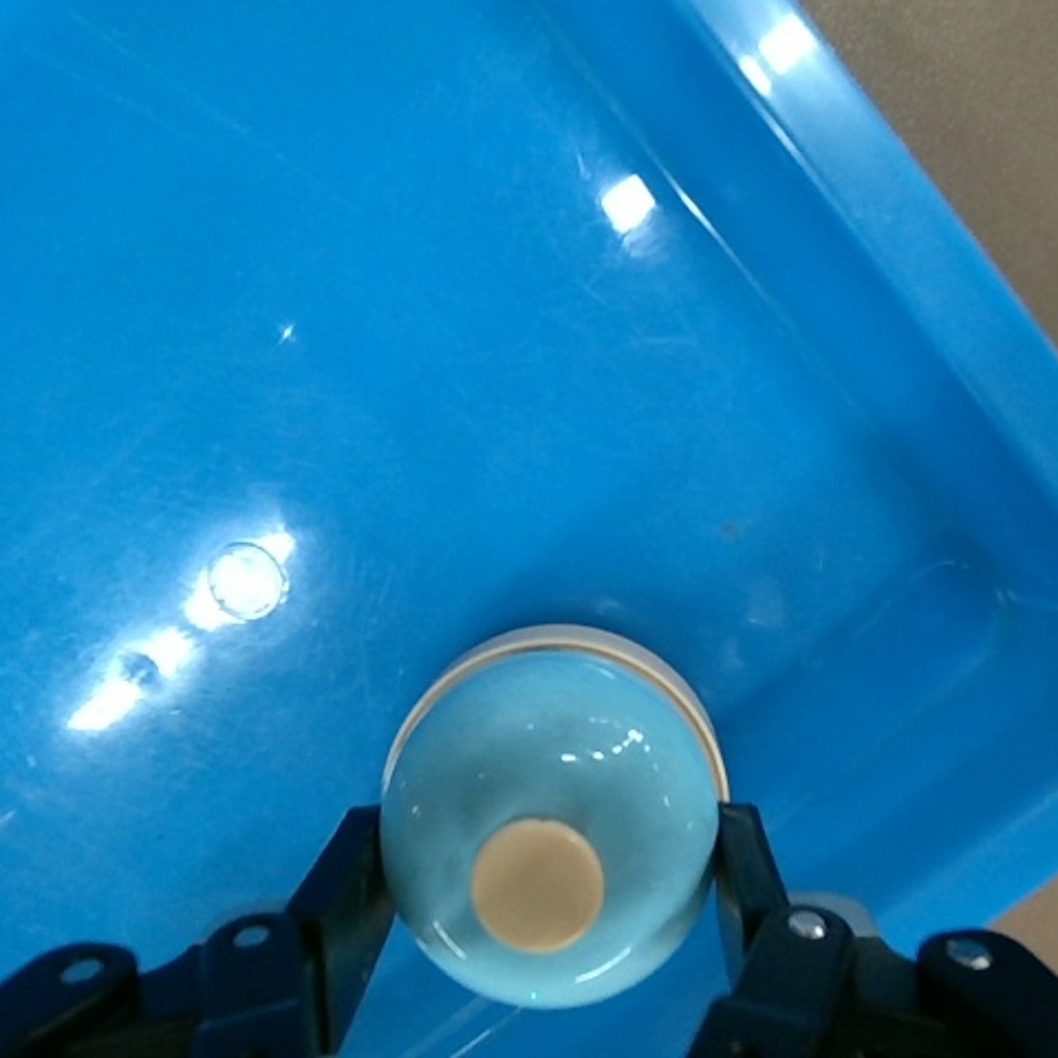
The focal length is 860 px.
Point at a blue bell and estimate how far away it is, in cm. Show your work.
Location: (549, 816)
Edge pixels: (510, 1005), (586, 628)
Apparent size = √((586 - 510)² + (1005 - 628)²) = 385 px
Actual size ≈ 6.4 cm
Distance from the camera = focal length · actual size / apparent size = 860 · 6.4 / 385 = 14.3 cm
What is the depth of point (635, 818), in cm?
13.3
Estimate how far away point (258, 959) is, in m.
0.107
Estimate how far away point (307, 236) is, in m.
0.160
